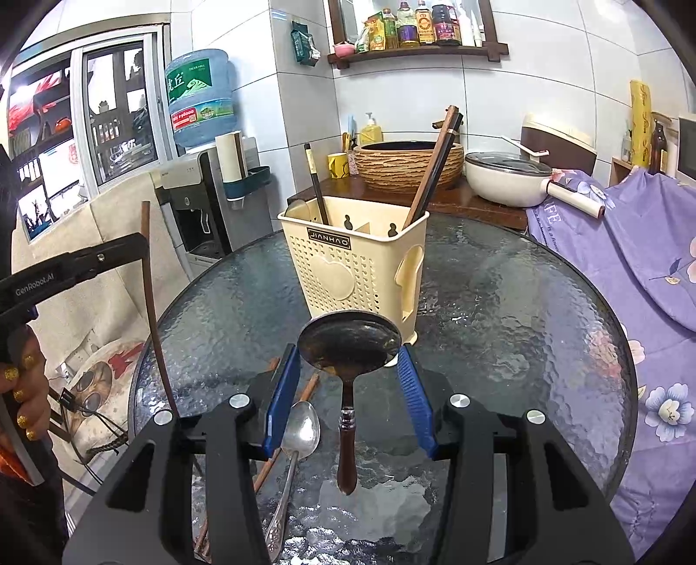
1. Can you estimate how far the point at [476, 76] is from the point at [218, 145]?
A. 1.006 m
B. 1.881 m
A.
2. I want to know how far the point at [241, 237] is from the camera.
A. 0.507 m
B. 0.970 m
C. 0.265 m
B.
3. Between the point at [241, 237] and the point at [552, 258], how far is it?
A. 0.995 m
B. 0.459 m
A.
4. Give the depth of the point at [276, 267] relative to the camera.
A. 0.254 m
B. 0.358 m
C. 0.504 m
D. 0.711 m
C.
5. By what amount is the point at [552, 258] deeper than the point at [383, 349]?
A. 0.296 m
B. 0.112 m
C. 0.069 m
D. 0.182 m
A.
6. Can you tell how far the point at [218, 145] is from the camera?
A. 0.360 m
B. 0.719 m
B.
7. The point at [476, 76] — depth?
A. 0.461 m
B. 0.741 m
B.
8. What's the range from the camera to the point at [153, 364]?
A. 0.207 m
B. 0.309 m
B.
